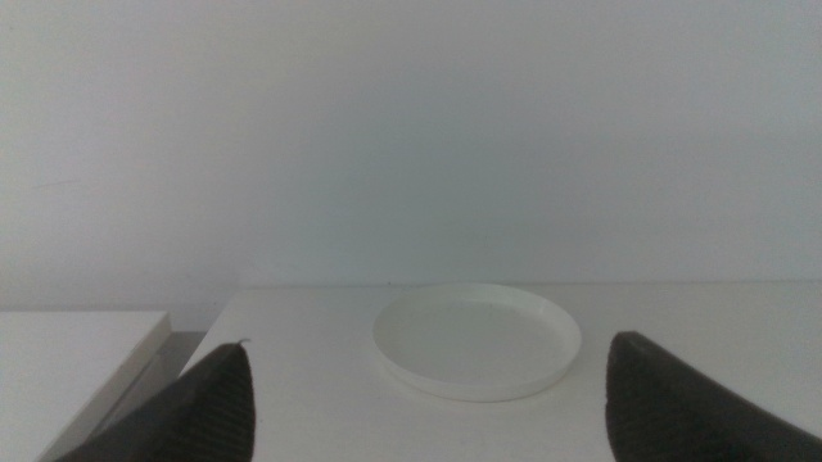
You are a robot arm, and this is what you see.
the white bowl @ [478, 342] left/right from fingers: 5.9cm to the right
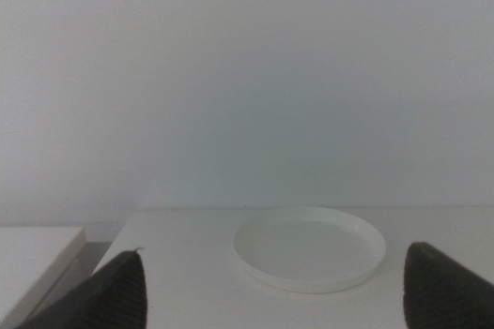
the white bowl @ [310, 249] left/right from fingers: 5.9cm to the right
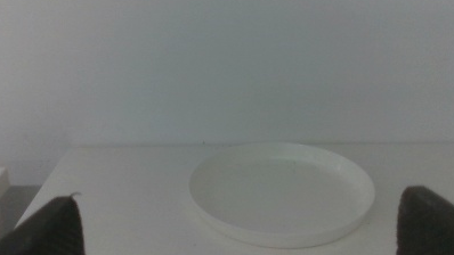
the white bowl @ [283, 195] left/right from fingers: 5.9cm to the right
